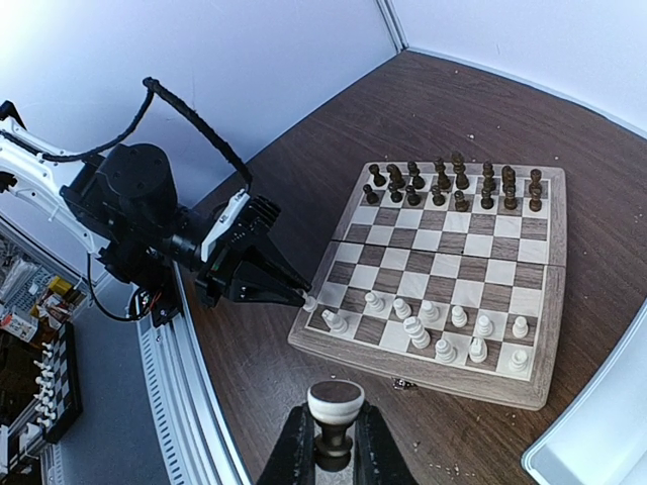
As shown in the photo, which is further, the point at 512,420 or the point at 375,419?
the point at 512,420

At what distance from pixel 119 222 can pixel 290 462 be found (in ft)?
1.100

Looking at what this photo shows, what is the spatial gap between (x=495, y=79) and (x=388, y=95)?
21.6 cm

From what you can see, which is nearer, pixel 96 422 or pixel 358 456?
pixel 358 456

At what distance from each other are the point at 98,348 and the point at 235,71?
65.4cm

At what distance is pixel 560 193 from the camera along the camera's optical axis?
33.8 cm

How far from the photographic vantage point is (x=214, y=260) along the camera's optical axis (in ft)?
0.994

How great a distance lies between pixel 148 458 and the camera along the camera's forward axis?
0.388 m

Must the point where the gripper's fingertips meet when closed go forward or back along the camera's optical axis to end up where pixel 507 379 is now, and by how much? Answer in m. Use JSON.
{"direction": "forward", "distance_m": 0.172}

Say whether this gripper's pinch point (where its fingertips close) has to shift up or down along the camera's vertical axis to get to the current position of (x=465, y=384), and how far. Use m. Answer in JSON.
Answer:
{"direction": "down", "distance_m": 0.079}

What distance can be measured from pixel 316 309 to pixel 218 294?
0.401 feet

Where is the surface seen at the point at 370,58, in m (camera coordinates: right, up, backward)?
(0.106, 0.457, -0.779)

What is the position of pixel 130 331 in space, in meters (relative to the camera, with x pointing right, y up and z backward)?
(-0.377, -0.176, -0.565)

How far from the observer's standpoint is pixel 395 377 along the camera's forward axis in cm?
31.6

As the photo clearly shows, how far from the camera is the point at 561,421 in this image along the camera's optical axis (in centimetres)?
20.7

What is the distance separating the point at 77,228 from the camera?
43.5 centimetres

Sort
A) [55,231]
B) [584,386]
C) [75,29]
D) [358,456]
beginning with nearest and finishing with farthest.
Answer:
1. [358,456]
2. [584,386]
3. [75,29]
4. [55,231]

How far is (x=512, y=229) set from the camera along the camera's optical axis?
344 mm

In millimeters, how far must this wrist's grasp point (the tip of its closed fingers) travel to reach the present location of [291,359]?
327

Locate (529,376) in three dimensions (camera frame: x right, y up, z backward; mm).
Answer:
(180, -123, -255)

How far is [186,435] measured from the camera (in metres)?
0.390

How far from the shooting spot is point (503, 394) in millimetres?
258

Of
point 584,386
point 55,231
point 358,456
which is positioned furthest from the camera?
point 55,231

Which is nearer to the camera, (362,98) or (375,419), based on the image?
(375,419)

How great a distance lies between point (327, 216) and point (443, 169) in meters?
0.193

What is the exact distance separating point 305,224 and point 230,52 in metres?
0.414

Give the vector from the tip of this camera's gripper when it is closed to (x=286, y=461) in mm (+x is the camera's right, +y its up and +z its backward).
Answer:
(-11, 6, 28)
